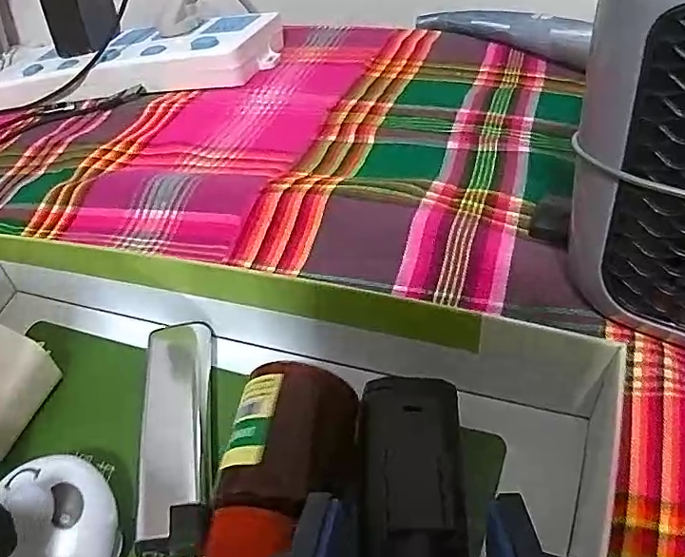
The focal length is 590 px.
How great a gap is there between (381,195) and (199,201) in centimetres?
8.0

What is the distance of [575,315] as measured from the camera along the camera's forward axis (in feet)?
0.601

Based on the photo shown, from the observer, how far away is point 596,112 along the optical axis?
5.66 inches

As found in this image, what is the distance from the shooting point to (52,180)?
30.1 cm

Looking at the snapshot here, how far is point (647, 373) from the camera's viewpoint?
0.165 m

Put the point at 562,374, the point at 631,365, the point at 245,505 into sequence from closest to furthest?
the point at 245,505, the point at 562,374, the point at 631,365

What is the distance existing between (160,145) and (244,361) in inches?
6.90

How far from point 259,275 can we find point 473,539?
9.3 cm

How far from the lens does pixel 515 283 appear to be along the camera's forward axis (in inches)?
7.76

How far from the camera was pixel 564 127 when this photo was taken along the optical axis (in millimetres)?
282

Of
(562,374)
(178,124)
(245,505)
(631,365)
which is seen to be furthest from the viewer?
(178,124)

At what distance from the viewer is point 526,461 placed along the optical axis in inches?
5.86

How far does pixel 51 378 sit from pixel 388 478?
0.128 metres

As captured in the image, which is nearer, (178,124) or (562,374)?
(562,374)

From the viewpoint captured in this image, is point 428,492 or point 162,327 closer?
point 428,492

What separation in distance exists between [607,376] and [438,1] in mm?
445

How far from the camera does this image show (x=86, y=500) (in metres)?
0.138

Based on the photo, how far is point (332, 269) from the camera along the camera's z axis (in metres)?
0.217

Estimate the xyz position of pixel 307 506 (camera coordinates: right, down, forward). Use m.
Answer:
(-0.007, 0.043, 0.106)

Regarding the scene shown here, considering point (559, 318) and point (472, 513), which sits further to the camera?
point (559, 318)

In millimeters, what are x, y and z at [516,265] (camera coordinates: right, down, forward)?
(61, -5, 202)

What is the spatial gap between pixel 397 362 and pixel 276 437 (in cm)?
5.0

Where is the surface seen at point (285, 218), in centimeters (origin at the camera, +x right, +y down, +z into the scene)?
(-2.3, -2.4, 23.4)
